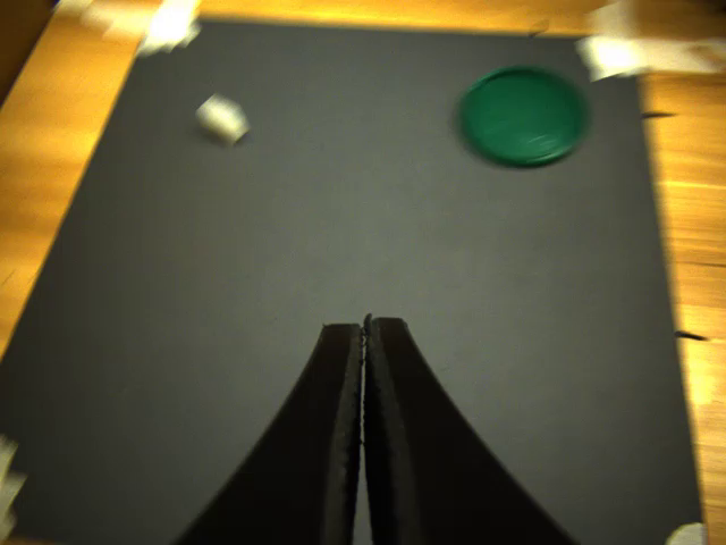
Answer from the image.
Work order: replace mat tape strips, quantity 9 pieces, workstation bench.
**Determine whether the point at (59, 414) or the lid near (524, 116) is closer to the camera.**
the point at (59, 414)

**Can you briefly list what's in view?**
Green round object, small whitish object, dark mat, tape, wooden surface, gripper fingers

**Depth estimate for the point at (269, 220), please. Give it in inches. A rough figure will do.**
approx. 17 in

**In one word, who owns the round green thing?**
Unknown

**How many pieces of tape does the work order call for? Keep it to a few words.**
9 pieces

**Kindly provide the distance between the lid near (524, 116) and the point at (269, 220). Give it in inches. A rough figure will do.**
approx. 7 in

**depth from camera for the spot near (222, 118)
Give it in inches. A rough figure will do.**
approx. 19 in

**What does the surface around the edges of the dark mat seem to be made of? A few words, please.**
It looks like wood

